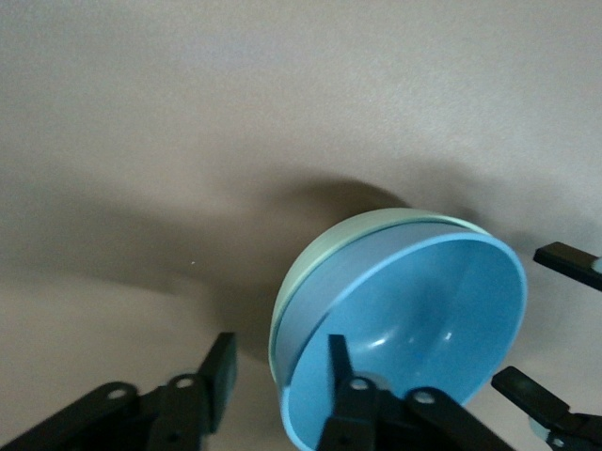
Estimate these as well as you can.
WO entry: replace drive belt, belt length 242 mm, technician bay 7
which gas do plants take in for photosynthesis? Carbon dioxide
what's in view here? A blue bowl nested in a pale green bowl on a plain light surface, plus black gripper fingers.
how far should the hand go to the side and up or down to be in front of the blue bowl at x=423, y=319 right: 3.3 inches / up: 0.1 inches
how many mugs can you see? There are no mugs in view.
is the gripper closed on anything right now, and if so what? No, the black fingers look open and don't appear to be clamped on anything.
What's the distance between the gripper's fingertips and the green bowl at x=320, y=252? 2.2 inches
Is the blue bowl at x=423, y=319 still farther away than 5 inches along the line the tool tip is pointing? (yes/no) no
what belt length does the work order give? The work order gives a belt length of 242 mm.
